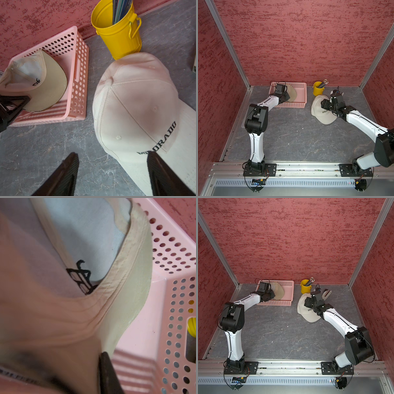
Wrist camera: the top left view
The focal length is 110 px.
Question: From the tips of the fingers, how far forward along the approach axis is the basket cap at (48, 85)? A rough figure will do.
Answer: 28 cm

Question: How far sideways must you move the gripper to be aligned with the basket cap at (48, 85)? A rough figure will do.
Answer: Left 21 cm

